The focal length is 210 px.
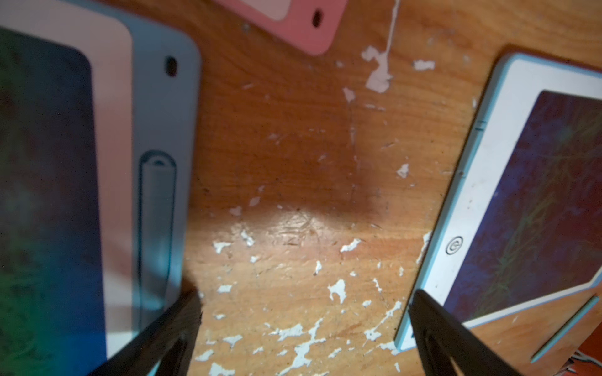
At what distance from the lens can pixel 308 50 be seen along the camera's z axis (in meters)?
0.068

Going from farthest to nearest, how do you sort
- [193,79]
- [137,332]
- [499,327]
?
1. [499,327]
2. [137,332]
3. [193,79]

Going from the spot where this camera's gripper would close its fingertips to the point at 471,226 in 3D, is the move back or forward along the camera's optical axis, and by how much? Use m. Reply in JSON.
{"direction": "forward", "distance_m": 0.035}

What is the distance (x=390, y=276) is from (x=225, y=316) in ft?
0.316

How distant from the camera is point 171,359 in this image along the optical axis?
0.268 ft

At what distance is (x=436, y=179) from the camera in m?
0.112

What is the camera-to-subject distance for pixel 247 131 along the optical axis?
0.075 m

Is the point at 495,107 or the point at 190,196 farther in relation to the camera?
the point at 495,107

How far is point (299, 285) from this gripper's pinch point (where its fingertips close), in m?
0.015

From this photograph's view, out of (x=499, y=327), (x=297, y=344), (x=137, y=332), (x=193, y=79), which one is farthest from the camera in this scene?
(x=499, y=327)

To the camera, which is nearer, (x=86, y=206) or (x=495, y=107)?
(x=86, y=206)

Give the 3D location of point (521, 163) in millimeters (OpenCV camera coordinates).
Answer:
(127, -11, 122)

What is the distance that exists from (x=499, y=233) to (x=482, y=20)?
0.126 metres

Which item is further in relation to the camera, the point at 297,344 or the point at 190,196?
the point at 297,344

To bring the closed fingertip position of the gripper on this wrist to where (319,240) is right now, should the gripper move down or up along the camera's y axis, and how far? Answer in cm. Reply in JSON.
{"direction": "up", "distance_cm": 2.4}

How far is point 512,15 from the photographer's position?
8.8 centimetres

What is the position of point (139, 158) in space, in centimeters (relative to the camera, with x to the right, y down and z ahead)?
(-5.2, -0.7, 6.7)

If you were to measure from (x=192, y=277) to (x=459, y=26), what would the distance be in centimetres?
14.5

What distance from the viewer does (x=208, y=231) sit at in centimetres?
8.5

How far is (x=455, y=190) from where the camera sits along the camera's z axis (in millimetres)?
116

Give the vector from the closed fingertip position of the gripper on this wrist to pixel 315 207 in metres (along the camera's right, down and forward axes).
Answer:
(0.006, -0.040, 0.000)

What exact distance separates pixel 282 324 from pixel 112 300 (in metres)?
0.079

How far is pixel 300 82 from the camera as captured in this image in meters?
0.074

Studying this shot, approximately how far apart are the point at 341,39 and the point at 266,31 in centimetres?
2.6

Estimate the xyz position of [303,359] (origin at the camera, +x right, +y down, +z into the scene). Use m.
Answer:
(0.001, 0.107, 0.137)

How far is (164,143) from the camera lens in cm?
6.7

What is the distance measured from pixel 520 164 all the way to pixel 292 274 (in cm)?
14.3
